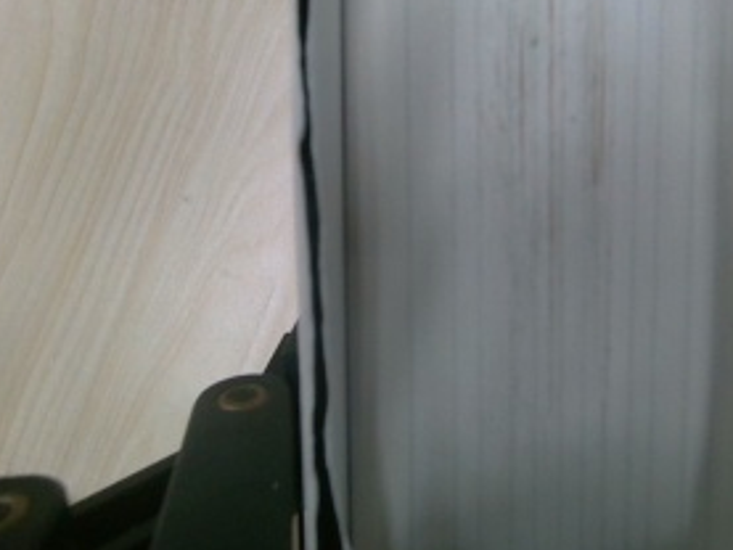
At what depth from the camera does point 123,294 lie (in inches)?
10.41

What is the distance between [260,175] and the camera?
0.841ft

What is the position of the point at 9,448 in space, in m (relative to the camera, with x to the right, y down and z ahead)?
(-0.156, 0.076, 0.272)

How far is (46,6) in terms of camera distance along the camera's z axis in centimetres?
26.0

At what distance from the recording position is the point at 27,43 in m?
0.26

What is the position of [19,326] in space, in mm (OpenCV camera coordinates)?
(-150, 22, 269)

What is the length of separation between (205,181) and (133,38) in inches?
2.69

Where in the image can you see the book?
(559, 252)

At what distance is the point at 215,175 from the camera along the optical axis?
258 mm

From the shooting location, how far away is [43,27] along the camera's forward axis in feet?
0.86

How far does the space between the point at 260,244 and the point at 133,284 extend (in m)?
0.06

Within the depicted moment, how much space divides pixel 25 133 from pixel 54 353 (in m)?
0.10

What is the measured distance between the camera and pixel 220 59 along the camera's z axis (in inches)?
10.05

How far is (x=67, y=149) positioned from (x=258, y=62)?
9.1 cm

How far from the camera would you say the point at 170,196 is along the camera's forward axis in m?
0.26
